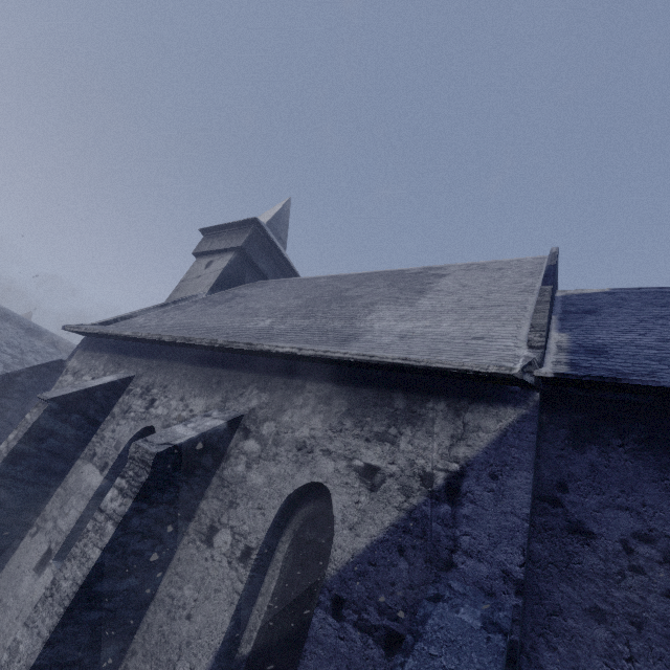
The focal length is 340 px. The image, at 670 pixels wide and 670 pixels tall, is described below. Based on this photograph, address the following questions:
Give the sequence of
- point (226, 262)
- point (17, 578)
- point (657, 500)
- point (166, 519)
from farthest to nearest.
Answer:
point (226, 262), point (17, 578), point (166, 519), point (657, 500)

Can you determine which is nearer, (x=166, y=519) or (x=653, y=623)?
(x=653, y=623)

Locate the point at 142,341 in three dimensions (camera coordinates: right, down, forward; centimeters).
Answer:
(-514, 18, 896)

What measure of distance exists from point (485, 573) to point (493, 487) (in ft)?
2.57

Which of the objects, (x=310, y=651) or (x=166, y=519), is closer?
(x=310, y=651)

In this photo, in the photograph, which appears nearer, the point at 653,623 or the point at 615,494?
the point at 653,623

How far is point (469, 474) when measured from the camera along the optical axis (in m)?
3.71

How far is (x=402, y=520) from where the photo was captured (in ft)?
12.3

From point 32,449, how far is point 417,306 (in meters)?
8.50

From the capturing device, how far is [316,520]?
4559 millimetres

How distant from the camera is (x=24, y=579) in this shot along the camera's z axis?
609 centimetres

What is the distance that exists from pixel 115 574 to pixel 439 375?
486 cm

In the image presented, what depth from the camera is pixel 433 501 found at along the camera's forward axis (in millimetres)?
3723

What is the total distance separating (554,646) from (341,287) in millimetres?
9225

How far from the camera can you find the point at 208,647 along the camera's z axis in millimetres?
3955

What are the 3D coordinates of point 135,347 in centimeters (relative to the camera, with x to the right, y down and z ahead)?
(-554, 33, 930)

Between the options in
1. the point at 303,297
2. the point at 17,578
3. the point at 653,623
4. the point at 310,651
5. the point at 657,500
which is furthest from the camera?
the point at 303,297

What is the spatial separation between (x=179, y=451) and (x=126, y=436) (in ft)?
10.3

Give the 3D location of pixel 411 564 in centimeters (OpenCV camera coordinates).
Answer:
(80, 239, 349)

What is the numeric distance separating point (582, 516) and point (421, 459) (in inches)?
64.0

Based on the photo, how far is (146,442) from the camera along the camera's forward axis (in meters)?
4.98

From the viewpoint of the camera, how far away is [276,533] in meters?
4.59

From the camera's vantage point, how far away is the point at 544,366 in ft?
13.8
